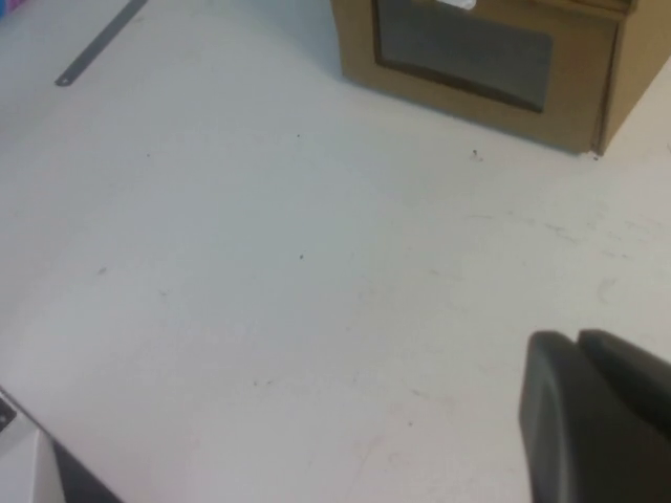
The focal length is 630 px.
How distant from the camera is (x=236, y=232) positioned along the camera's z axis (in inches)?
23.11

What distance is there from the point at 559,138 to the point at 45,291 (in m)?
0.48

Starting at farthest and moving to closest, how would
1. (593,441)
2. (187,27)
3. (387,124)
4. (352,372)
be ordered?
(187,27) → (387,124) → (352,372) → (593,441)

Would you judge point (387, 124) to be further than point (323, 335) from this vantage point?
Yes

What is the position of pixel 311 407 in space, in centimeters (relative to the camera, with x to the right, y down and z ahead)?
(-1.1, 11.0, 46.7)

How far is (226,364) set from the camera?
0.51 metres

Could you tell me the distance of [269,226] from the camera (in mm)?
583

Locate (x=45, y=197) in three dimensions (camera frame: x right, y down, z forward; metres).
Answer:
(-0.297, -0.065, 0.673)

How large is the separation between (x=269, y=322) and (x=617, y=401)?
0.45m

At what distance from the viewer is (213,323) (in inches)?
20.91

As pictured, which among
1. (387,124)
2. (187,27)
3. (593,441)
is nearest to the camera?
(593,441)

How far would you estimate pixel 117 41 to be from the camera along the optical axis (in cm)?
82.7

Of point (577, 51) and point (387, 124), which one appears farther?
point (387, 124)

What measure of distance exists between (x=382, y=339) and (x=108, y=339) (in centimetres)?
23.6

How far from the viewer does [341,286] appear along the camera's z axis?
0.53 m

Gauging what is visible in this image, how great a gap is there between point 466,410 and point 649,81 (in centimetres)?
35.5

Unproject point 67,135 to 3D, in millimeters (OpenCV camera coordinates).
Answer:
(-296, -141, 729)

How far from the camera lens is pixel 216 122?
2.263 feet

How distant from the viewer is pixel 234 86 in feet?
2.37

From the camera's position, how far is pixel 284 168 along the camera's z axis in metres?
0.62

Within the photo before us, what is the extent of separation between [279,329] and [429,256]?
138 mm

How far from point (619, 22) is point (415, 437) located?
31.8cm

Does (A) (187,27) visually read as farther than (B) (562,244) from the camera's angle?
Yes
